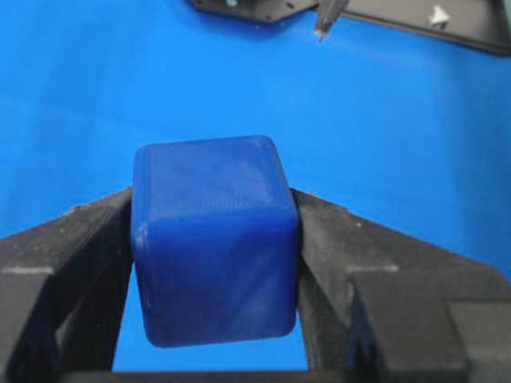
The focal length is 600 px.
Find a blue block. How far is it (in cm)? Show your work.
Position in the image: (214, 239)
Edge pixels: (132, 248), (298, 233)
Span in the image = sqrt((298 - 132)^2 + (248 - 233)^2) = 167 px
Real span: about 3.3 cm
Depth = focal length * real span / span in the image = 600 * 3.3 / 167 = 11.9 cm
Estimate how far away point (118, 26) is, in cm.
62.6
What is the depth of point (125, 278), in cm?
13.4
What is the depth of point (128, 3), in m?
0.65
